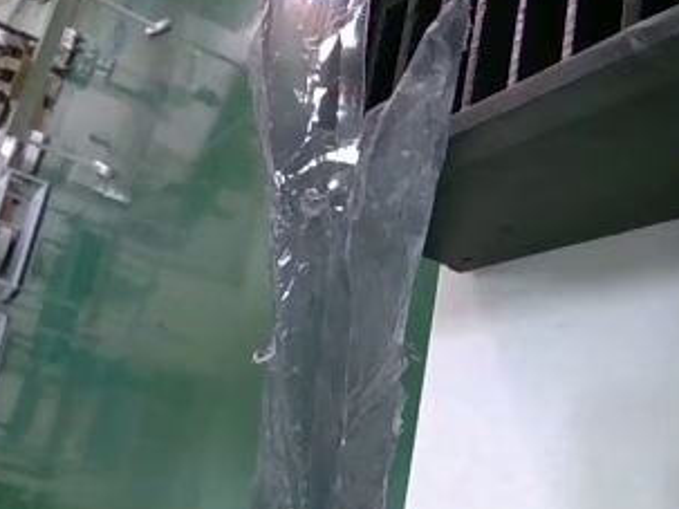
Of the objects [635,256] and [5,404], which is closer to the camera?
[635,256]

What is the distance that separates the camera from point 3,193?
20.324 ft

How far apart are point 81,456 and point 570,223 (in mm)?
3786

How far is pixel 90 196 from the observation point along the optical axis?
5.520 metres

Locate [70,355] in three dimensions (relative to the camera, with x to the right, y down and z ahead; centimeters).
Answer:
(-146.8, 55.1, 470.2)

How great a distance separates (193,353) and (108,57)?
3769 mm

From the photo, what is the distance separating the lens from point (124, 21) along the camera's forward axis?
619.4 cm

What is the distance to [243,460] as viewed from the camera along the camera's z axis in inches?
103.44

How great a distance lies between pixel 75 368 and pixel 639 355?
434.7cm

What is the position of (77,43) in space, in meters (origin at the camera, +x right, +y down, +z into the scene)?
(-2.229, -1.789, 7.311)

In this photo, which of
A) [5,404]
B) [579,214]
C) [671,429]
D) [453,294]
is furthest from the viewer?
[5,404]

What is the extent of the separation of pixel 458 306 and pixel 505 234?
93 mm

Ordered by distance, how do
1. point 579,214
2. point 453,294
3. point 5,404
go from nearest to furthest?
point 579,214
point 453,294
point 5,404

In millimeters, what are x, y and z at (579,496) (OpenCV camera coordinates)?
(135, 137, 508)

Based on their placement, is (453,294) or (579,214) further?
(453,294)

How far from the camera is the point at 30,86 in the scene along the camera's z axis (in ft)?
14.551

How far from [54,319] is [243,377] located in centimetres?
283.5

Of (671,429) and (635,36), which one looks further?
(671,429)

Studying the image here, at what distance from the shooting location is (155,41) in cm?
532.8

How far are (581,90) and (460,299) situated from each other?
0.917 ft

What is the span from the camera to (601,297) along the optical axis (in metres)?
0.546

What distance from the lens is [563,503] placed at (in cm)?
51.7

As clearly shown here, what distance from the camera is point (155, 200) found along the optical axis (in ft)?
14.046
